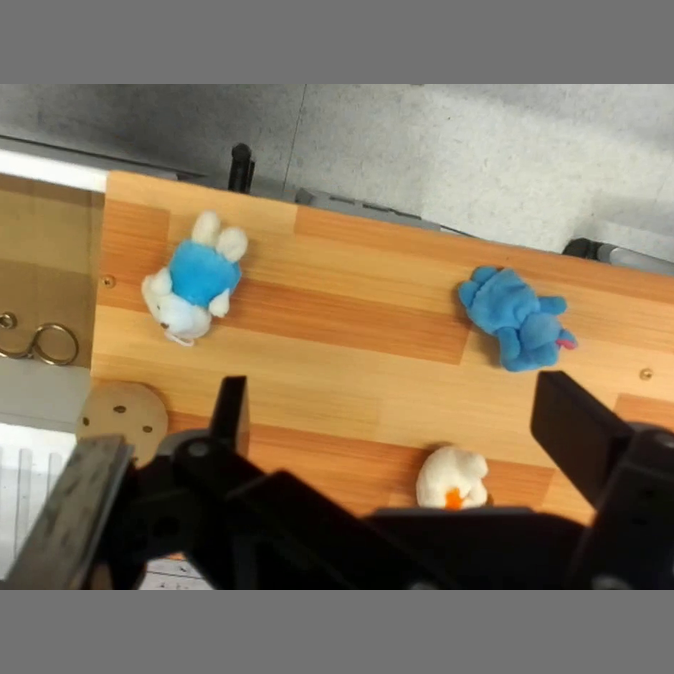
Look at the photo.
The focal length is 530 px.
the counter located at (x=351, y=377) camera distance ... 13.0 inches.
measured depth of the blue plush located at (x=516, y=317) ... 12.2 inches.
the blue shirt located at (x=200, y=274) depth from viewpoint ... 10.6 inches.
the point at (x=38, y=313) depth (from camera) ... 15.3 inches.
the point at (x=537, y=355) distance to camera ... 12.2 inches.
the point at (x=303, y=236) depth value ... 11.9 inches.
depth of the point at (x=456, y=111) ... 34.4 inches.
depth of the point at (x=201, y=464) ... 4.2 inches.
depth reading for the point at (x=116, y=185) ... 11.1 inches.
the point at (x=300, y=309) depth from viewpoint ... 12.3 inches.
